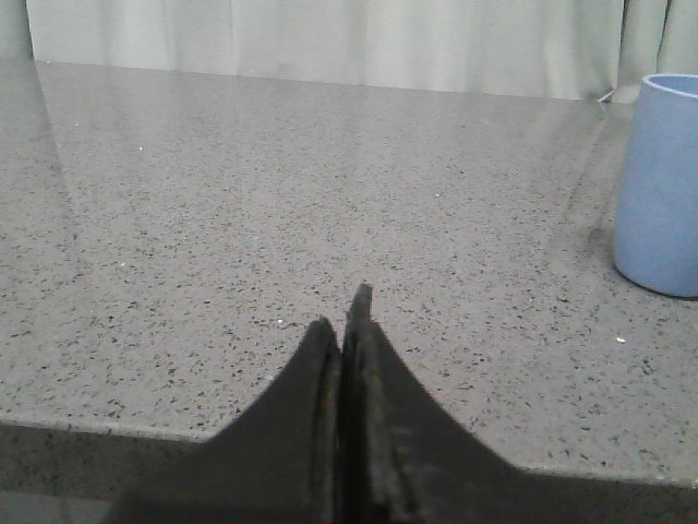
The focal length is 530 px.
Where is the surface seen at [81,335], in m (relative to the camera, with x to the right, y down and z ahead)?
(-0.118, 0.043, 0.237)

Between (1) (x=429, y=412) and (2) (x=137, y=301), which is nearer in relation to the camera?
(1) (x=429, y=412)

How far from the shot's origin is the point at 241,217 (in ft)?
1.159

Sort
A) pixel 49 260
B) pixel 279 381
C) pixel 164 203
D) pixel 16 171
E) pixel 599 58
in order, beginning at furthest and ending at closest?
1. pixel 599 58
2. pixel 16 171
3. pixel 164 203
4. pixel 49 260
5. pixel 279 381

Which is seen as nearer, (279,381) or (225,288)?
(279,381)

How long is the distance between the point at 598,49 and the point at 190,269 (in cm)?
65.0

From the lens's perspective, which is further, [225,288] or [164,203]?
[164,203]

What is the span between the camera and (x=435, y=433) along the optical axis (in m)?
0.071

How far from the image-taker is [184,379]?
0.216 m

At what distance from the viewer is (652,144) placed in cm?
26.8

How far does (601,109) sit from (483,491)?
0.738m

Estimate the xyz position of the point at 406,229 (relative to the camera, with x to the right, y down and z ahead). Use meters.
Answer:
(0.037, -0.005, 0.350)

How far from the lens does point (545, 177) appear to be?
1.494ft

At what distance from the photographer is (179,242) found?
1.039 feet

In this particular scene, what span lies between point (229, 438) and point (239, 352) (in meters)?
0.170

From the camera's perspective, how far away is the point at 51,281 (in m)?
0.274

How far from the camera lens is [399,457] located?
0.065m

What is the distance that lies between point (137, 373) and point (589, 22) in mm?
711

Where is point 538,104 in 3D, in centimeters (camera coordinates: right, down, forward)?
(25.0, -17.7, 71.4)

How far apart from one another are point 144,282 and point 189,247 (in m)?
0.042

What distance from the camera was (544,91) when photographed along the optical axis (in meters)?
0.749

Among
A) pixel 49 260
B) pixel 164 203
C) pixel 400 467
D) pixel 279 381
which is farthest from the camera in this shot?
pixel 164 203

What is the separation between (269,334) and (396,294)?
0.237ft
